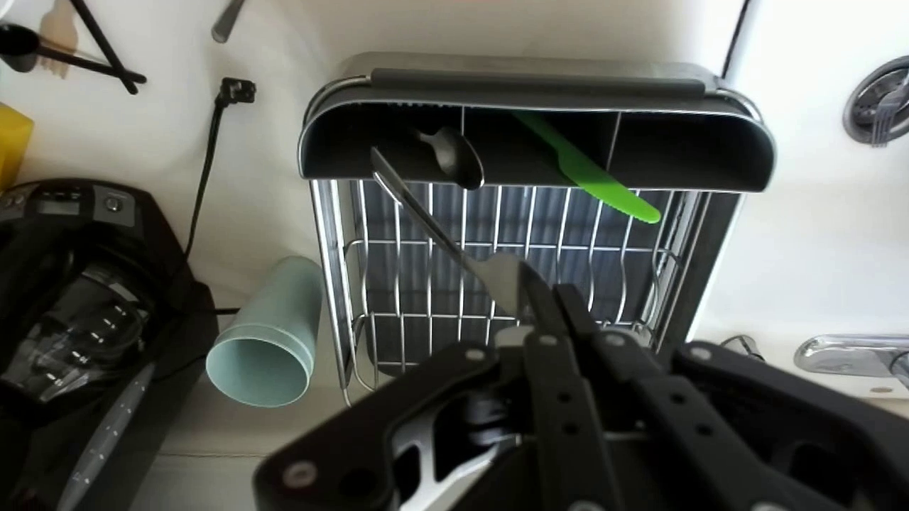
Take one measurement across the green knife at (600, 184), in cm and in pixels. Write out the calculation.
True size: about 12.3 cm
Edge pixels: (512, 114), (649, 223)
Size in pixels = sqrt((649 - 512)^2 + (223 - 114)^2) = 175 px
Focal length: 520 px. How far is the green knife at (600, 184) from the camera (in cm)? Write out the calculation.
Depth = focal length * true size / size in pixels = 520 * 12.3 / 175 = 36.5 cm
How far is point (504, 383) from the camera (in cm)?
12.1
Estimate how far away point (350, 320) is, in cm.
50.6
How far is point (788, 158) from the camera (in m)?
0.49
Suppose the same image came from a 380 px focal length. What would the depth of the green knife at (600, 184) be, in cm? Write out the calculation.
Depth = focal length * true size / size in pixels = 380 * 12.3 / 175 = 26.7 cm
